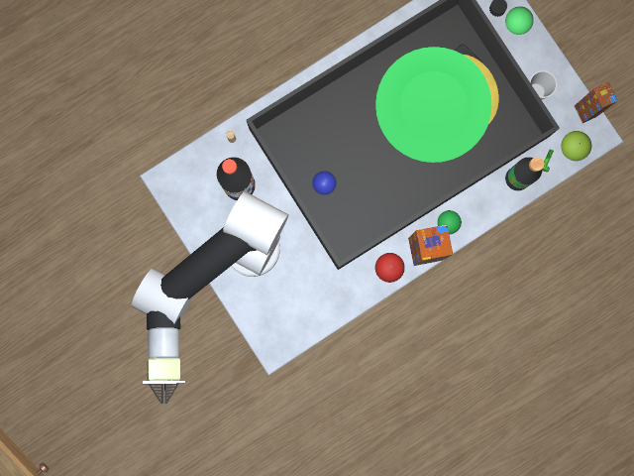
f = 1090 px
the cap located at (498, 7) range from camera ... 8.6 feet
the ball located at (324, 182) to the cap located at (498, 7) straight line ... 2.0 feet
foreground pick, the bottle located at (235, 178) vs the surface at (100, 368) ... the bottle located at (235, 178)
